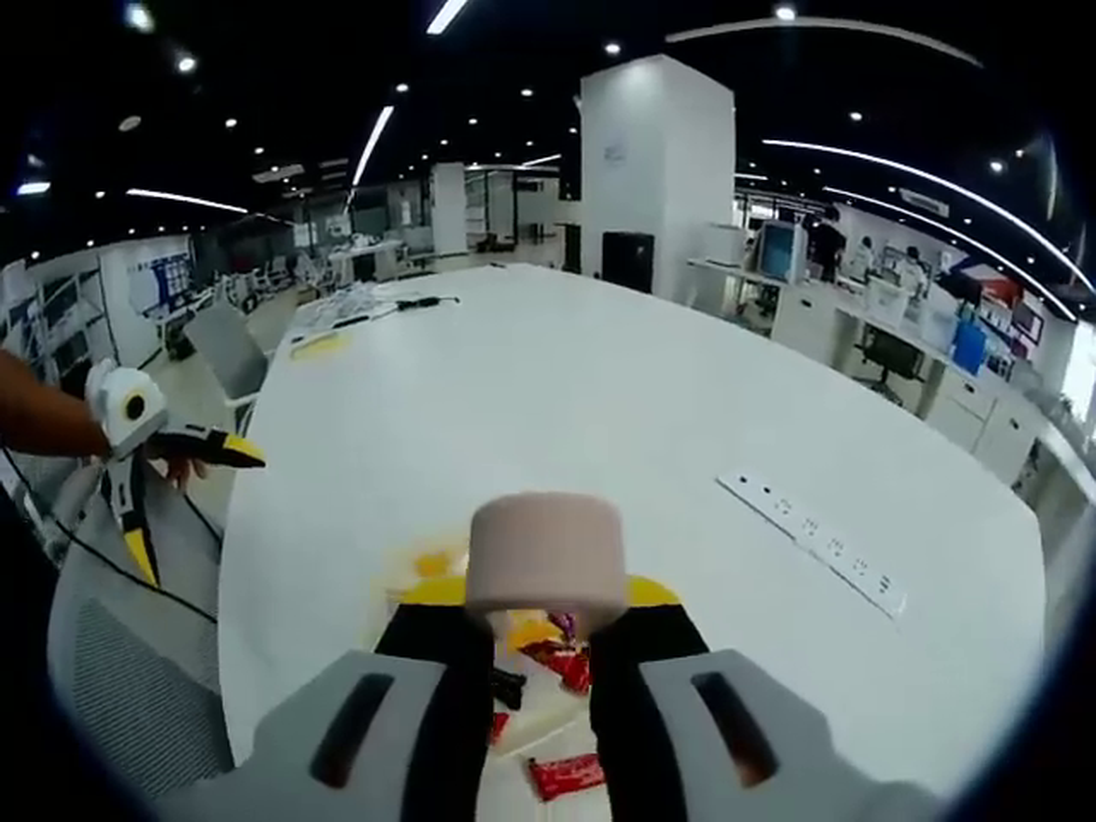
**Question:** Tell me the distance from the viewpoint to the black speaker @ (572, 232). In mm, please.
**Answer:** 3402

